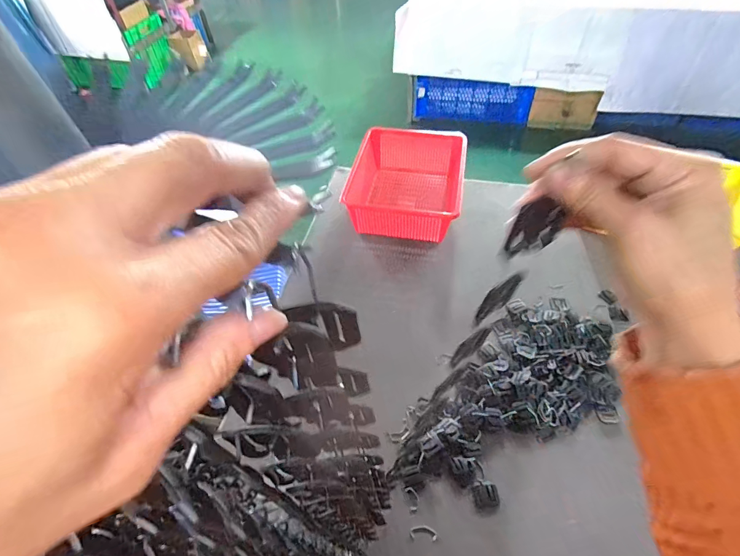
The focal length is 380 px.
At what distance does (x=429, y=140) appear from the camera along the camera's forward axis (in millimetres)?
1237

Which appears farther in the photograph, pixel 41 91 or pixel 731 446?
pixel 731 446

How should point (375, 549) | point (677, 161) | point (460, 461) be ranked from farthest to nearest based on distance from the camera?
point (460, 461), point (375, 549), point (677, 161)

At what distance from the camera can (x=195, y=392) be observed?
98 millimetres

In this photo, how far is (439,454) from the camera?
696 millimetres

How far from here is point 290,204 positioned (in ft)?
0.419

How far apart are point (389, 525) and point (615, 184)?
25.24 inches

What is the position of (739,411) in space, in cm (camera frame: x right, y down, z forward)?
(18.0, 6.5, 18.4)

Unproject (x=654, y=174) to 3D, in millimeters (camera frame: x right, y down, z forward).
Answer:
(141, -51, 187)

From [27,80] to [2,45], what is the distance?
11mm

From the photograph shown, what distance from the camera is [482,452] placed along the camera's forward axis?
700 mm

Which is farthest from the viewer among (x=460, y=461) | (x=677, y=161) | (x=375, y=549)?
(x=460, y=461)

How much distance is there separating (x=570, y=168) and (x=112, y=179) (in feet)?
0.669

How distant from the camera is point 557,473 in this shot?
0.679 meters

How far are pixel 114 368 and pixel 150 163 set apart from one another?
45 millimetres

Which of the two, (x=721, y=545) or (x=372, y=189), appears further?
(x=372, y=189)

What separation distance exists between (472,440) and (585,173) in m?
0.633

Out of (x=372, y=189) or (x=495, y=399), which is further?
(x=372, y=189)

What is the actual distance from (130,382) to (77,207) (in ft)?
0.115

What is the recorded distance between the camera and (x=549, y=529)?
630 millimetres

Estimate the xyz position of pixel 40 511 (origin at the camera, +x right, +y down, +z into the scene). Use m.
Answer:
(-0.058, 0.041, 0.066)

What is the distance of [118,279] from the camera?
71 millimetres

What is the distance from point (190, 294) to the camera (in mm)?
84
